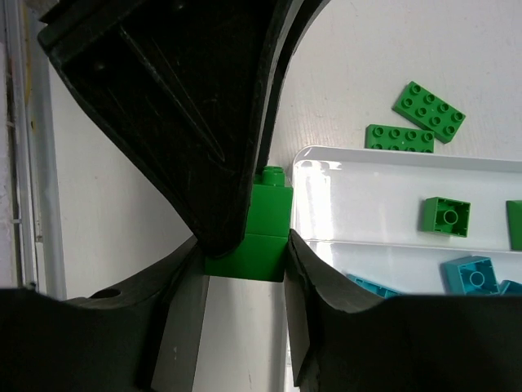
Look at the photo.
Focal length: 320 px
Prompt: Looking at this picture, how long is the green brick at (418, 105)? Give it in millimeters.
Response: 63 millimeters or so.

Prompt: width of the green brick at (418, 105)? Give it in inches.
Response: About 1.3 inches, judging by the image.

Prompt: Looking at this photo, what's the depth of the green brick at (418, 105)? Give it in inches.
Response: Approximately 12.1 inches.

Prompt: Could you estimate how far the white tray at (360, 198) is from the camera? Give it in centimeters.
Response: About 30.3 centimeters.

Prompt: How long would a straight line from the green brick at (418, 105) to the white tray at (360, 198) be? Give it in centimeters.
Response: Roughly 10.7 centimeters in a straight line.

